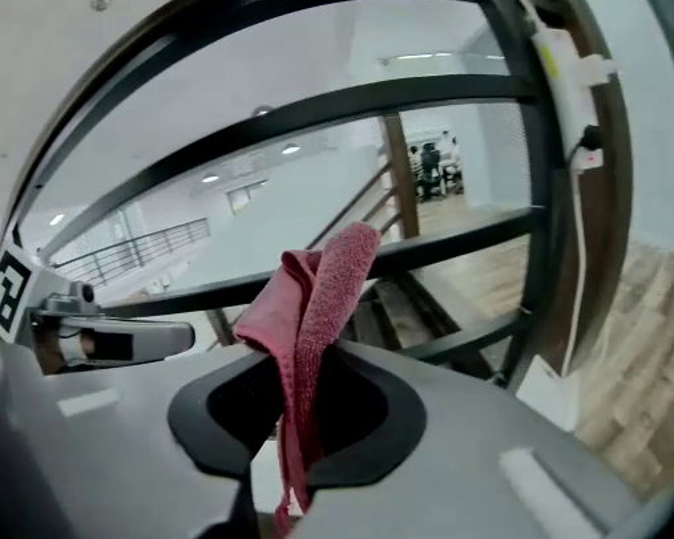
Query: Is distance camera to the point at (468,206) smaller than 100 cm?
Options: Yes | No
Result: No
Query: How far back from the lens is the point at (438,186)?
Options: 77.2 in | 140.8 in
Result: 140.8 in
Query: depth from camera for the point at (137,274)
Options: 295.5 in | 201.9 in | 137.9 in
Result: 137.9 in
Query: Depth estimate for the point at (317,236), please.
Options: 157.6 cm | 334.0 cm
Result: 157.6 cm
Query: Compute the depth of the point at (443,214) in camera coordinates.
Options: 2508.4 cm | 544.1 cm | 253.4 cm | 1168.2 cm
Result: 253.4 cm
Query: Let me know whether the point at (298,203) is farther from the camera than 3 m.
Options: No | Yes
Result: No
